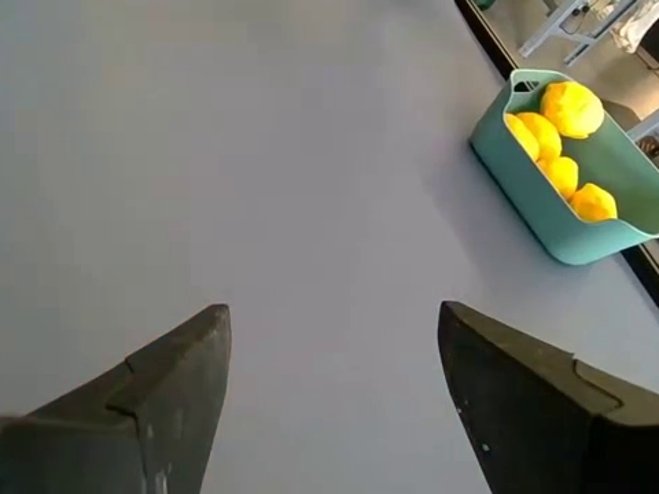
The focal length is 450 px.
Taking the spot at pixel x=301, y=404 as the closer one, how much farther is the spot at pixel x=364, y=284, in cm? The offset in depth of the spot at pixel x=364, y=284 relative to the spot at pixel x=301, y=404 is 6.5 cm.
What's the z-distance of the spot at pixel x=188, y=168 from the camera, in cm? Measured from the camera, the spot at pixel x=188, y=168 is 31.1 cm away.
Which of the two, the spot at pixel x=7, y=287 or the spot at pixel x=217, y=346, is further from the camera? Depth comparison of the spot at pixel x=7, y=287 and the spot at pixel x=217, y=346: the farther is the spot at pixel x=7, y=287.
